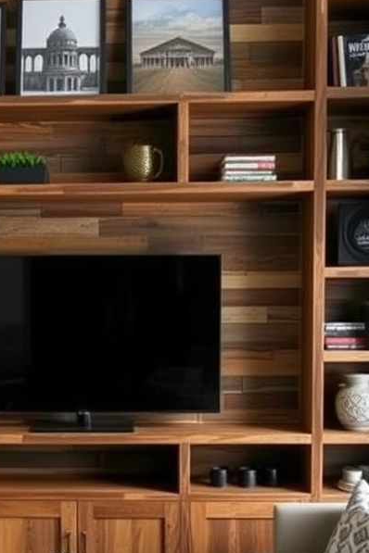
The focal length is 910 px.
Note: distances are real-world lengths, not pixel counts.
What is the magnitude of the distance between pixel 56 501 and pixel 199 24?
7.88 ft

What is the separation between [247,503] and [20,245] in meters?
1.70

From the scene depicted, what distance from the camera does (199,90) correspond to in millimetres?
4482

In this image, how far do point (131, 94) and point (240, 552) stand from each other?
2184 mm

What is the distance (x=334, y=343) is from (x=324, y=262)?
0.39 metres

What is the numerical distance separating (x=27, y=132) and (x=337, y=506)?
93.2 inches

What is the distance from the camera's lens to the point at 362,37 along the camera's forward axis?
14.6ft

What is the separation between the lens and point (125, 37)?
4.57m

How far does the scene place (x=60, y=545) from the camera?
407 cm

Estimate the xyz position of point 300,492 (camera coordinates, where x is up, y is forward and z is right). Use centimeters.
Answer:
(-102, 425, 54)

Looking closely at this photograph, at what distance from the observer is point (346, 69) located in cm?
444

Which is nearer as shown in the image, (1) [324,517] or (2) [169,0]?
(1) [324,517]

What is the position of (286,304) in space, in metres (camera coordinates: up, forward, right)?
(-0.15, 4.64, 0.51)

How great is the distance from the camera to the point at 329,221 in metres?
4.54

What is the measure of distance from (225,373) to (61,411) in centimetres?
87

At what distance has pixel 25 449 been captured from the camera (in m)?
4.56

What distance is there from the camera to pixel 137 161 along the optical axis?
4.31 meters

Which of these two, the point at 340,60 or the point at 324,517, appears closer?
the point at 324,517

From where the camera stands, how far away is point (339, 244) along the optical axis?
4426mm

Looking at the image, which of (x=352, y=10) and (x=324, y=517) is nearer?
(x=324, y=517)

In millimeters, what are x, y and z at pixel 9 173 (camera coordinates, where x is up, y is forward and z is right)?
(491, 4336, -838)
